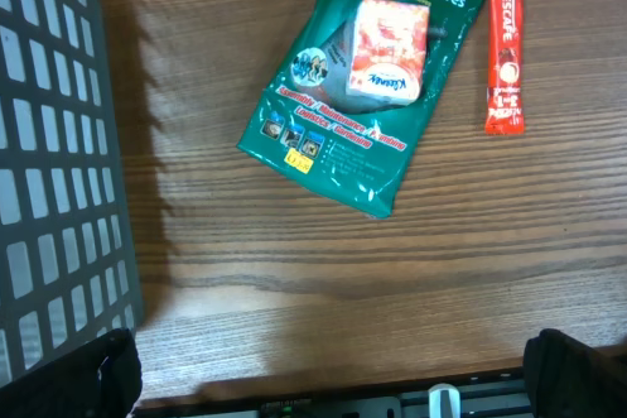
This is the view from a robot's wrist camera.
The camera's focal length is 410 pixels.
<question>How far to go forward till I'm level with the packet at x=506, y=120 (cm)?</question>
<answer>about 27.0 centimetres</answer>
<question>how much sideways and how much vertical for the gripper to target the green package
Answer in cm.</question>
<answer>right 1.2 centimetres, then up 1.1 centimetres</answer>
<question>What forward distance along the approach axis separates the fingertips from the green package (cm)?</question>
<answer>about 25.6 centimetres</answer>
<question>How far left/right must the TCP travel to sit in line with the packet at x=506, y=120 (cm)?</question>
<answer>right 14.2 centimetres</answer>
